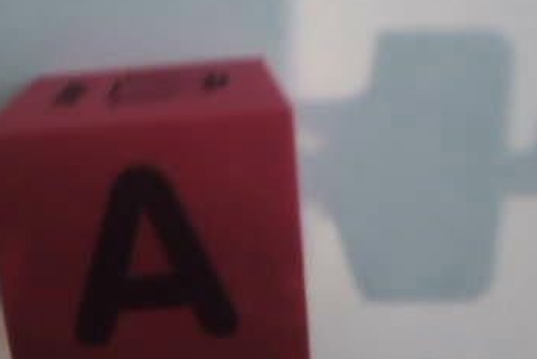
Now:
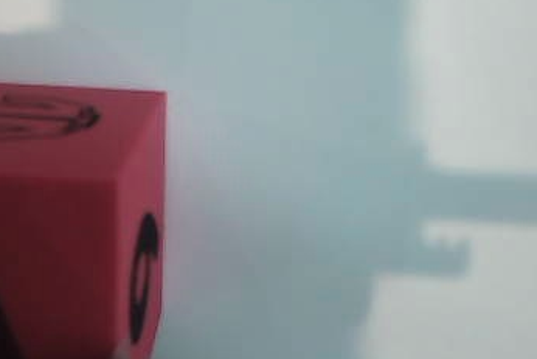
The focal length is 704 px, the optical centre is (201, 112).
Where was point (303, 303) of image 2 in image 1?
hidden
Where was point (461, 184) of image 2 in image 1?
hidden
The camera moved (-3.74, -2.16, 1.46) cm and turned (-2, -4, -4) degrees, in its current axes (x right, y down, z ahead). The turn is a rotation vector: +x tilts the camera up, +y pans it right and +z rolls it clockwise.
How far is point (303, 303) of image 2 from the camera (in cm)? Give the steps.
In image 1: hidden, so can't triangulate
Depth ≈ 15.5 cm
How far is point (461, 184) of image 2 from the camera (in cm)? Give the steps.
In image 1: hidden, so can't triangulate
Depth ≈ 14.4 cm
